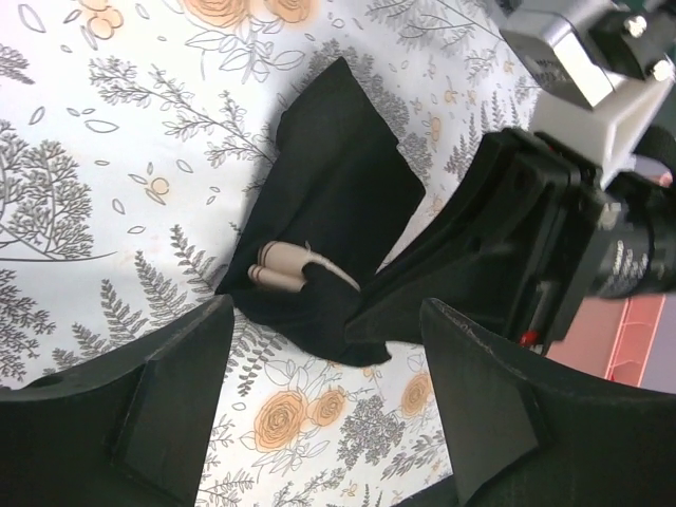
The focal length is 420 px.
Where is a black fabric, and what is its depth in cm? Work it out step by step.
Position in the image: (341, 194)
Edge pixels: (296, 342), (380, 117)
Span in the image = √((380 - 296)² + (342 - 117)²) = 240 px
Real span ≈ 13.9 cm
Distance = focal length · real span / span in the image = 420 · 13.9 / 240 = 24.3 cm
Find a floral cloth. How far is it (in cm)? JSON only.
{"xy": [142, 106], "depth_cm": 16.9}
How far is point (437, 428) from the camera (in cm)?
39.8
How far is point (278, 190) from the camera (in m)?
0.210
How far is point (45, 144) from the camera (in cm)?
15.0
